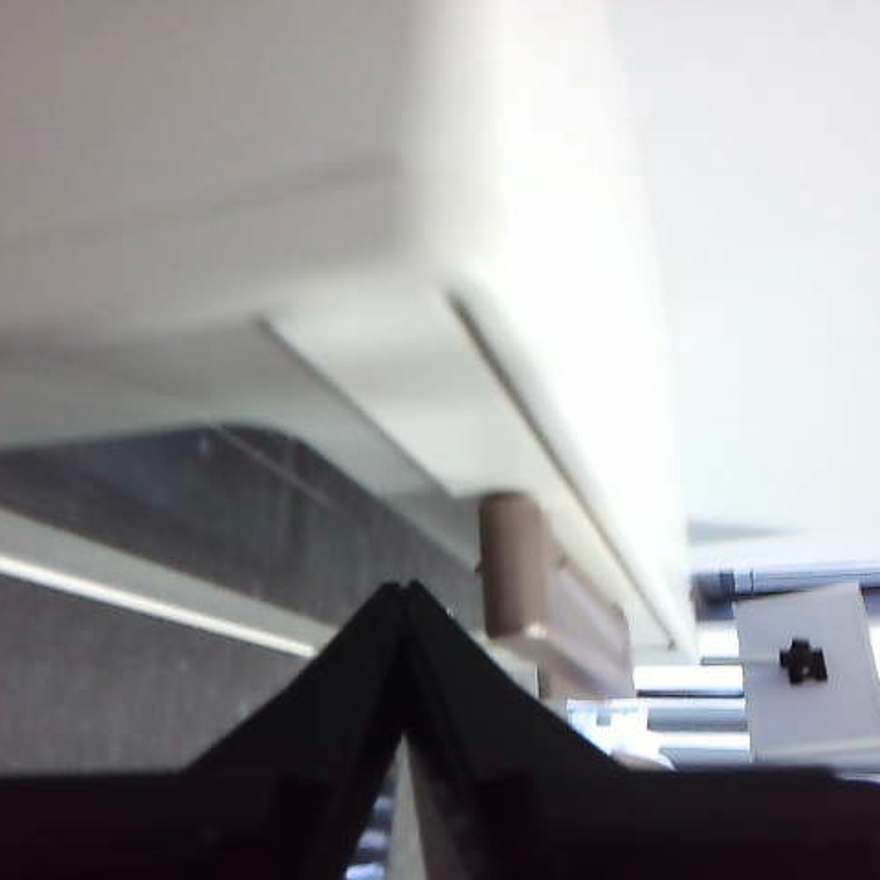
- How far forward of the tool tip is the handle at column 510, row 569, along the tool axis? Use centimeters.
- 3.1 cm.
- How far left or right of the fingertips is the handle at column 510, row 569? Use centimeters.
- Right by 1.9 cm.
